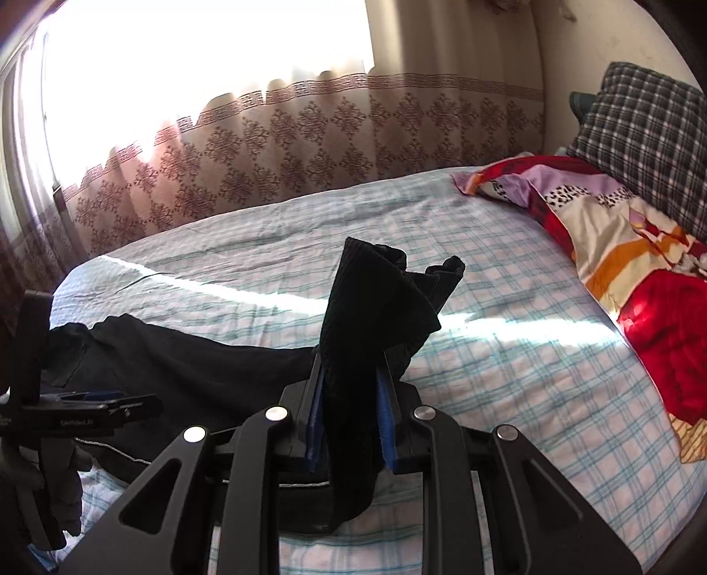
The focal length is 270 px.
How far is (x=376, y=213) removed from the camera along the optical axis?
19.58 inches

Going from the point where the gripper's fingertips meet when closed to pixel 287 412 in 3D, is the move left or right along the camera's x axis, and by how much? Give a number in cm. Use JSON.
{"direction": "left", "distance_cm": 2.0}

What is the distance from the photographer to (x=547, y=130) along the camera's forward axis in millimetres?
706

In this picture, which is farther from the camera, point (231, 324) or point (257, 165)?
point (257, 165)

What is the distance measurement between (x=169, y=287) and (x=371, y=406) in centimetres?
49.0

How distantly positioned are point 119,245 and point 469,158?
138.1cm

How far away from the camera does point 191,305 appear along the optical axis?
38.1 centimetres

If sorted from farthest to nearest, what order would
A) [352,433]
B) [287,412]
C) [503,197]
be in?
[503,197], [352,433], [287,412]

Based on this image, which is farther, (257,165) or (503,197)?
(257,165)

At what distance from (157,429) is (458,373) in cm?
31.4

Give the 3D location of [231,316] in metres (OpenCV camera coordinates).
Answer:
(-0.162, 0.033, 0.347)

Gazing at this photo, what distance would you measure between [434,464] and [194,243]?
2.024ft

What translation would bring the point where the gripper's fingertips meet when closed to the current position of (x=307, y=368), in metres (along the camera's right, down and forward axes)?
(-0.041, 0.034, 0.115)

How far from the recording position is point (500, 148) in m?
0.83

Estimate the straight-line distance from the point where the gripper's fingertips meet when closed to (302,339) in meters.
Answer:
0.17

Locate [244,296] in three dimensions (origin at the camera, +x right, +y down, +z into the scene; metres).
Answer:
(-0.155, 0.005, 0.379)

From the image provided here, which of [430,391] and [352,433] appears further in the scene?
[430,391]

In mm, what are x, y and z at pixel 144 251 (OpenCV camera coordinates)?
(-540, -109, 561)

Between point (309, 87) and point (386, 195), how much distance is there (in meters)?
0.47

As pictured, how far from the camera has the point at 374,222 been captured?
481 mm

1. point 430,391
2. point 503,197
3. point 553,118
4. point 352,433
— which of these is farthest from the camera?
point 553,118

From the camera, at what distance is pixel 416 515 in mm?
137

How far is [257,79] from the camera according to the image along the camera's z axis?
0.61 m

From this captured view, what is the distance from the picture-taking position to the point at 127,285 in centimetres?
47.8

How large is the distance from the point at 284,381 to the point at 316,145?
74.8cm

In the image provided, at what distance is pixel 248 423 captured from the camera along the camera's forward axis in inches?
2.77

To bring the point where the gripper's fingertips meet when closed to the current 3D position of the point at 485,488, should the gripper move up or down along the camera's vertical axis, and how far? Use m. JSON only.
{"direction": "down", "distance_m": 0.019}
